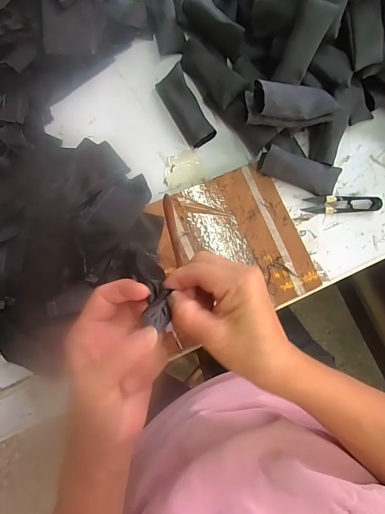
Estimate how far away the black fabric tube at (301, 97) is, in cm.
36.1
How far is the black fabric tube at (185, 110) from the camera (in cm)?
41.8
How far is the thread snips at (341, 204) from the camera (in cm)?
41.2
